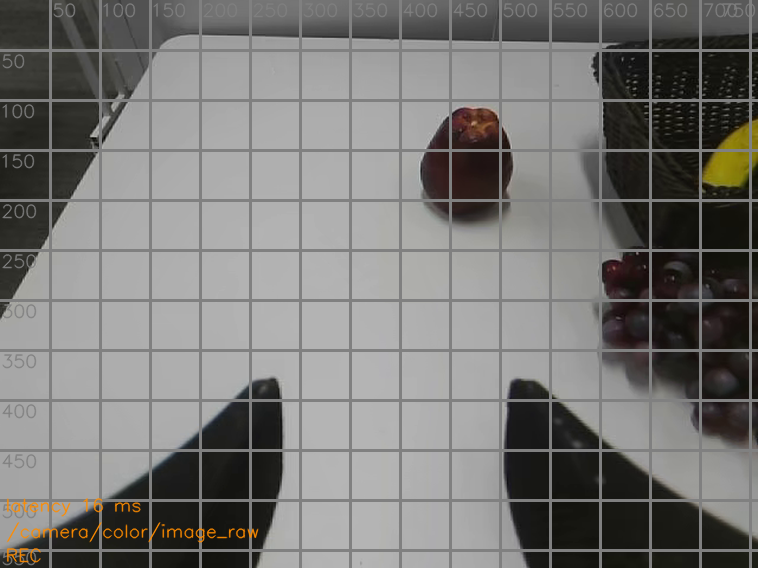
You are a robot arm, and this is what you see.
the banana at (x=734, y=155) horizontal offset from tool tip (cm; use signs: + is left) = -26
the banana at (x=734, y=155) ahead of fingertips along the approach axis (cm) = 35
